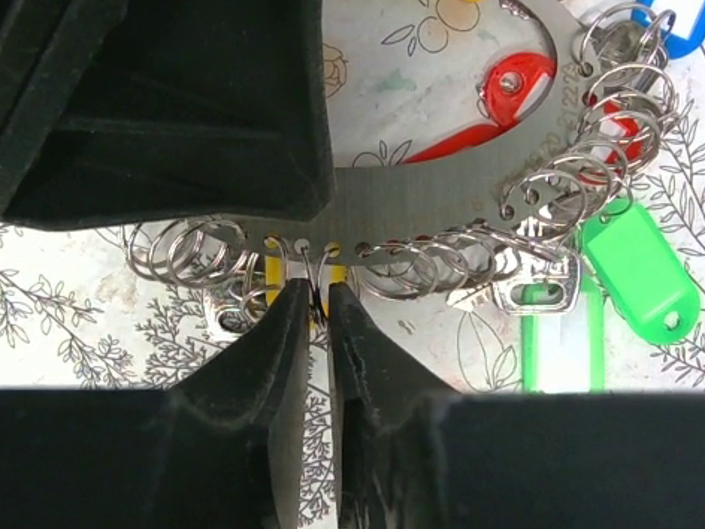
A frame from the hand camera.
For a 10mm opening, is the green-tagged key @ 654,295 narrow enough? No
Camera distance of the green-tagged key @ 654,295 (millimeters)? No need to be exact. 170mm
